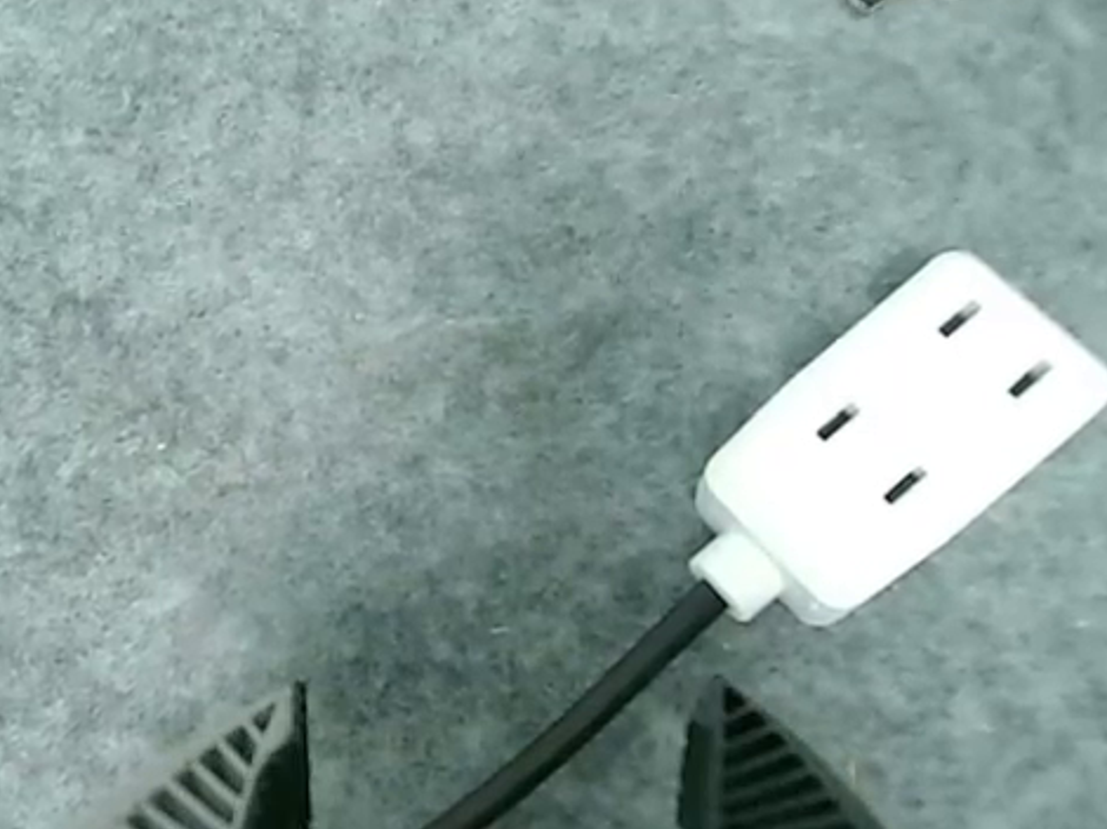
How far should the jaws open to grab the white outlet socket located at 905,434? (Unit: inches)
It's about 1.2 inches across.

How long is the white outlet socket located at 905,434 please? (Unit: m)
I'd guess 0.049 metres.

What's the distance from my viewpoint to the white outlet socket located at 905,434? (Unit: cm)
Maybe 14.4 centimetres.

